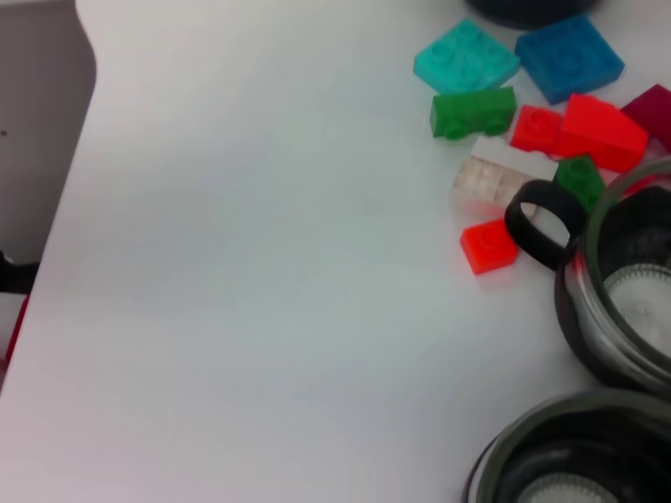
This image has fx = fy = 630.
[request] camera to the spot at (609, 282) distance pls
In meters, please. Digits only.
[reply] 0.231
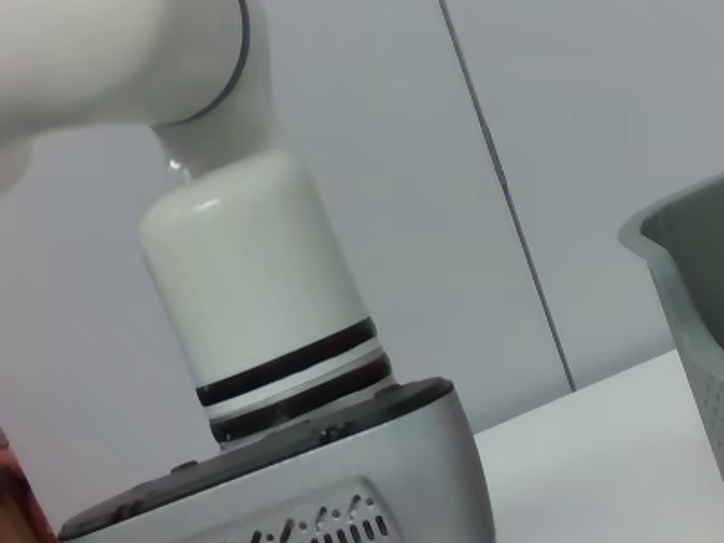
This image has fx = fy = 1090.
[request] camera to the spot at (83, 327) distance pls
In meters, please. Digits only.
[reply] 0.765
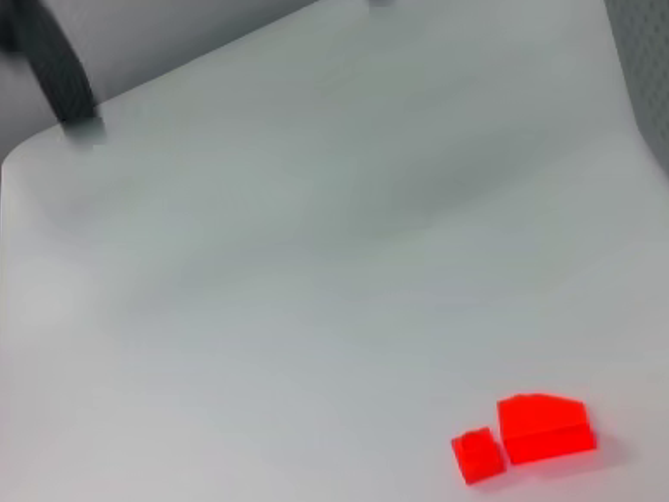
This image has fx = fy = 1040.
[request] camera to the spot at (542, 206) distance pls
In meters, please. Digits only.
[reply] 0.496
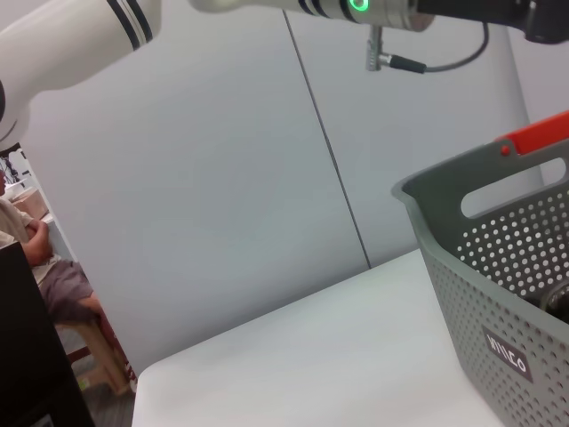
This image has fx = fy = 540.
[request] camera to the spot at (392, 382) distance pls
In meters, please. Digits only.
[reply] 0.544
